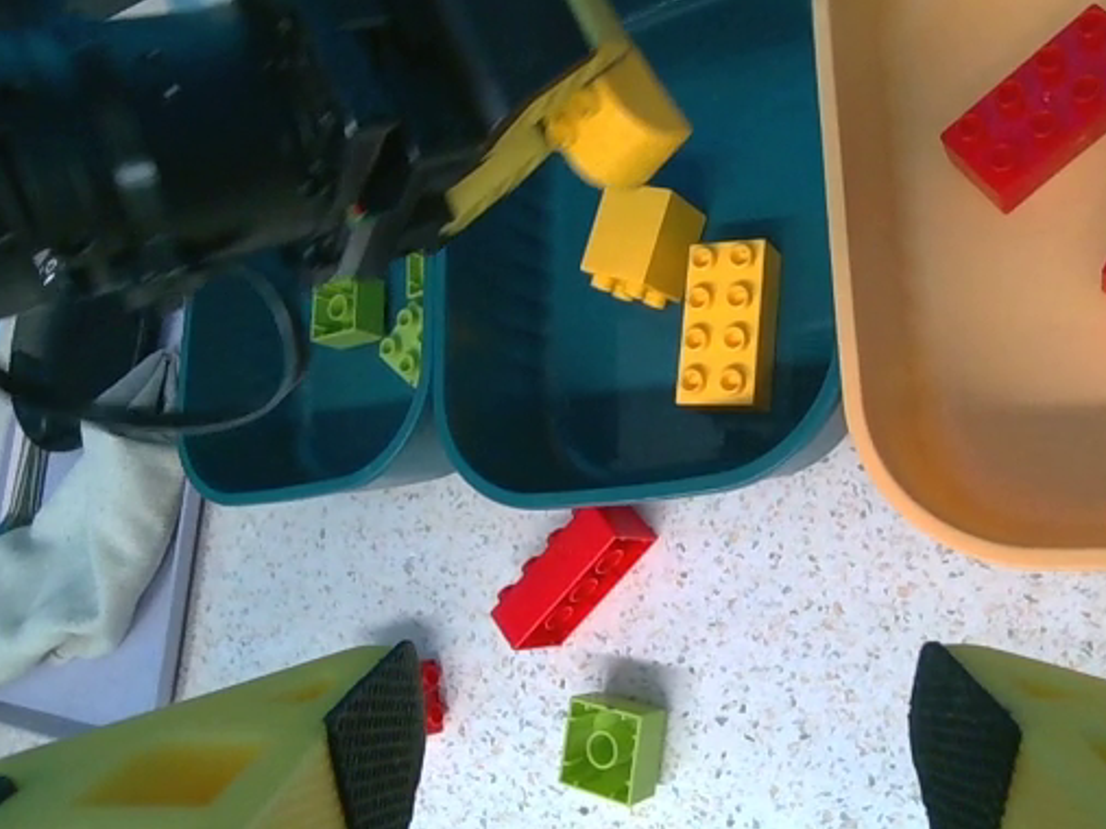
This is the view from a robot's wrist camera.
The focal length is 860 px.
Query: To pick up the green lego near (611, 747), how wide is it across? Measure in centimeters.
Result: 3.7 cm
Query: what is distance of the red lego near (579, 574) to the camera
Measure in centimeters.
Result: 32.1 cm
Query: Compute the depth of the orange container in camera coordinates. Measure in centimeters.
Result: 26.1 cm
